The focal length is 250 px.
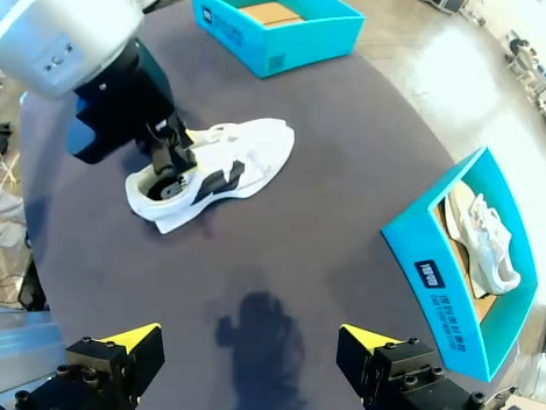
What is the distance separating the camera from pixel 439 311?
13.28 inches

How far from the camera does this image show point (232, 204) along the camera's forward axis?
0.412 meters

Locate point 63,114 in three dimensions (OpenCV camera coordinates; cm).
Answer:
(-54.6, -27.3, 44.7)

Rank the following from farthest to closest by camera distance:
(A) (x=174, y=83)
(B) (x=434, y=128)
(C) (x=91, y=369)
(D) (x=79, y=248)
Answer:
(B) (x=434, y=128) > (A) (x=174, y=83) > (D) (x=79, y=248) > (C) (x=91, y=369)

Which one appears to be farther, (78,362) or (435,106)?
(435,106)

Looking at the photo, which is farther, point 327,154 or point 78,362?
point 327,154

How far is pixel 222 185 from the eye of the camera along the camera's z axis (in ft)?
1.193

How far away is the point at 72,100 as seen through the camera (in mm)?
462

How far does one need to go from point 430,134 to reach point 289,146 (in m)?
0.412

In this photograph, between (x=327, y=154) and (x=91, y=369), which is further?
(x=327, y=154)

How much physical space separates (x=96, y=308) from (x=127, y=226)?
0.542ft

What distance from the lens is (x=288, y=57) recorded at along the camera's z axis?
1.588ft

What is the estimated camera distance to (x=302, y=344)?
352mm

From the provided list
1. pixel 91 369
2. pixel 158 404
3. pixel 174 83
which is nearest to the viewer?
pixel 91 369

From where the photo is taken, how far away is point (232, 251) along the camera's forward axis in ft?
1.272

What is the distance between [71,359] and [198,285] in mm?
329

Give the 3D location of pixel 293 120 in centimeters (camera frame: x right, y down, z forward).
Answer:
(4.4, -17.3, 48.0)

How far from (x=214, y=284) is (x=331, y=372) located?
0.253 meters

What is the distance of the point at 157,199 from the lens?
35.8 cm

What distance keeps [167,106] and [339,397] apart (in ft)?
1.617

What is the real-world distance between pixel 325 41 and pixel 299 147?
296 mm

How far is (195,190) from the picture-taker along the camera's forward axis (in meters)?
0.330

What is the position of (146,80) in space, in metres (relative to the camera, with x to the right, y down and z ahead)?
(-0.090, -0.096, 0.147)
